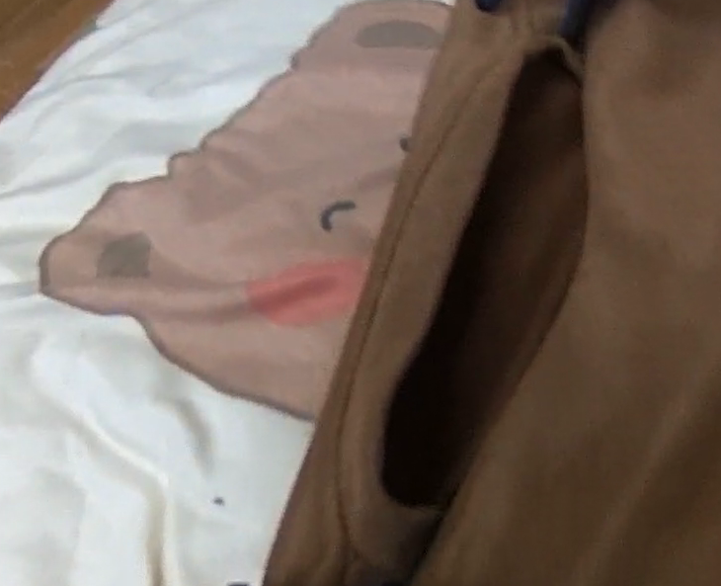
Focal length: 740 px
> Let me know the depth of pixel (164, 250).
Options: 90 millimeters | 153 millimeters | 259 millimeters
259 millimeters
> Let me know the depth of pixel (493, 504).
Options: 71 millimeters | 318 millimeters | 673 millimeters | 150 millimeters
150 millimeters
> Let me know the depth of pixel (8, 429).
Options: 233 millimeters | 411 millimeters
233 millimeters
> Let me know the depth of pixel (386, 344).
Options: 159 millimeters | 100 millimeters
159 millimeters
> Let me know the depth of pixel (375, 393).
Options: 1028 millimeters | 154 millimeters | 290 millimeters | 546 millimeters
154 millimeters
